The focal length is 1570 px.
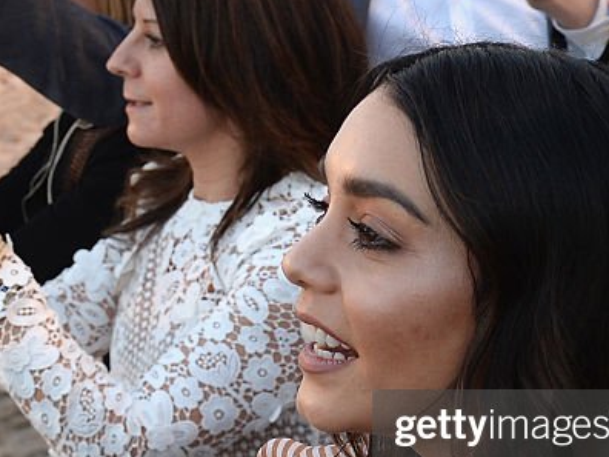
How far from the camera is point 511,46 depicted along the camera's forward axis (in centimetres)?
159

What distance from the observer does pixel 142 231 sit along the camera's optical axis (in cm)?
282

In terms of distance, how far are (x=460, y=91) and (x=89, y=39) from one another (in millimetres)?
1874

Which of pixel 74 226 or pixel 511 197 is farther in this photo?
pixel 74 226

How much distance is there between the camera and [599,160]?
4.83 ft

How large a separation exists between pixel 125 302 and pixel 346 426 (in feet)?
4.07

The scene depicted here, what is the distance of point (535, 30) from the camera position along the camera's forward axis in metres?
3.51

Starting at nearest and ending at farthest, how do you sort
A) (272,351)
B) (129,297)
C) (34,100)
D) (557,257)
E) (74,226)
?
(557,257) → (272,351) → (129,297) → (74,226) → (34,100)

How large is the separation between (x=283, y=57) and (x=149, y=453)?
74cm

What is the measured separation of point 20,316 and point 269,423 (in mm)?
404

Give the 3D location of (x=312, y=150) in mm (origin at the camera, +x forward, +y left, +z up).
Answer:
(2597, -13, 129)

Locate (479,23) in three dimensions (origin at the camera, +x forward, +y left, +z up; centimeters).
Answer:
(365, -40, 47)

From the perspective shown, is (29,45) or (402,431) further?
(29,45)

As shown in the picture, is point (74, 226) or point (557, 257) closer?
point (557, 257)

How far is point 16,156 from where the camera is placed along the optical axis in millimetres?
8295

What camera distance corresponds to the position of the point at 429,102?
61.1 inches

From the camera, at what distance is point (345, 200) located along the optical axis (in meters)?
1.58

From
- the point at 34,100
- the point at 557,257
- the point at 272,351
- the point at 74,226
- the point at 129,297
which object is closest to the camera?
the point at 557,257

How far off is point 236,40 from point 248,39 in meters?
0.02

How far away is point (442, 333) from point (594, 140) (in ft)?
0.75

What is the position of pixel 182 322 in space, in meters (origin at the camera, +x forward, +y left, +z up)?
(2.49, 0.19, -0.15)

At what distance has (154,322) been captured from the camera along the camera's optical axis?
2.63 meters

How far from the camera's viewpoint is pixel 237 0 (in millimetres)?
2645
